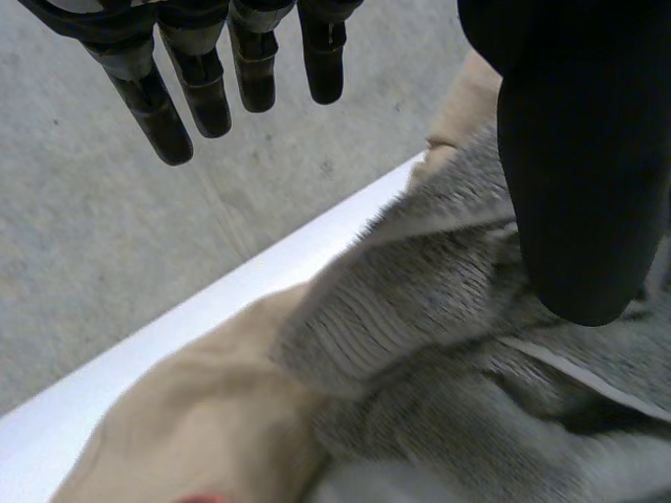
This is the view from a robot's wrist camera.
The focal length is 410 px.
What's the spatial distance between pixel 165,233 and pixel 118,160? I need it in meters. My estimate is 0.129 meters.
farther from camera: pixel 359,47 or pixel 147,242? I'd go with pixel 359,47.
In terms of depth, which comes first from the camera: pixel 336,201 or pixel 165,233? Closer: pixel 165,233
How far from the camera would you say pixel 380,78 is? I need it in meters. 0.801 meters from the camera.
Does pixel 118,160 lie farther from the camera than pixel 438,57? No.
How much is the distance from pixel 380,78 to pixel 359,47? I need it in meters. It's about 0.069 meters.
